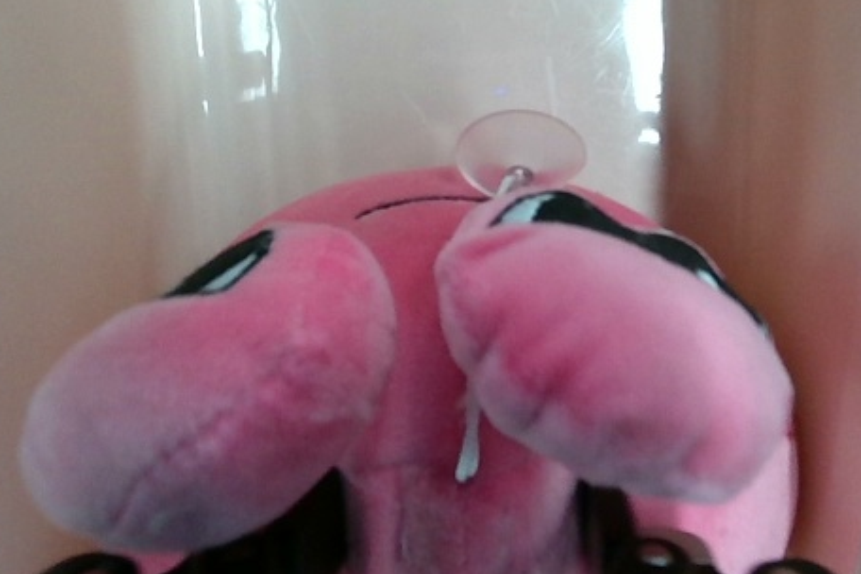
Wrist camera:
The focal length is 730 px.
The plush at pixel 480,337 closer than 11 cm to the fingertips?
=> Yes.
